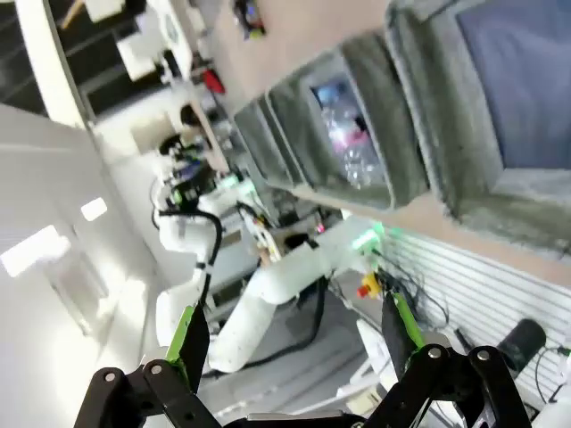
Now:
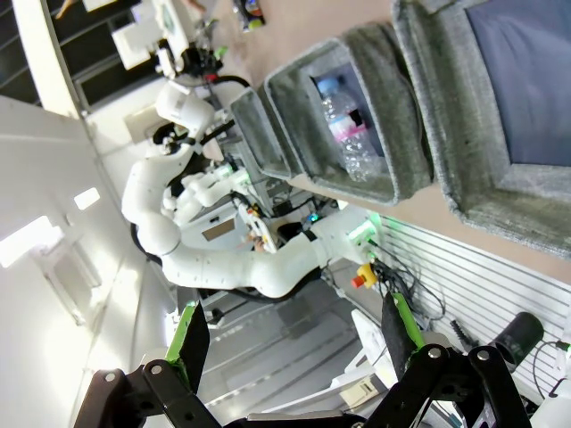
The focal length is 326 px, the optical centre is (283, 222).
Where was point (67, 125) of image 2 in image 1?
[73, 135]
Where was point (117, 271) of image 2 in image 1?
[124, 282]
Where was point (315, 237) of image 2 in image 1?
[317, 246]
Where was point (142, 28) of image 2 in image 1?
[146, 39]
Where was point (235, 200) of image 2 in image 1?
[242, 211]
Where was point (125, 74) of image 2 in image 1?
[130, 84]
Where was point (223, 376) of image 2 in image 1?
[230, 388]
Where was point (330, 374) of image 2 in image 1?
[336, 384]
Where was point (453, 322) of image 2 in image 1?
[457, 330]
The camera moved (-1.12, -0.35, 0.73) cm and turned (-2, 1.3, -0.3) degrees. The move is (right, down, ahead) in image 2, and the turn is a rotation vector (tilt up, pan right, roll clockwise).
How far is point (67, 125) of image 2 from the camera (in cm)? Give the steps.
In image 1: (73, 135)
Lens distortion: too large to triangulate
Depth ≈ 434.2 cm
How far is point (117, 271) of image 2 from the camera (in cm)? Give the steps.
In image 1: (124, 282)
Lens distortion: too large to triangulate
Depth ≈ 384.5 cm
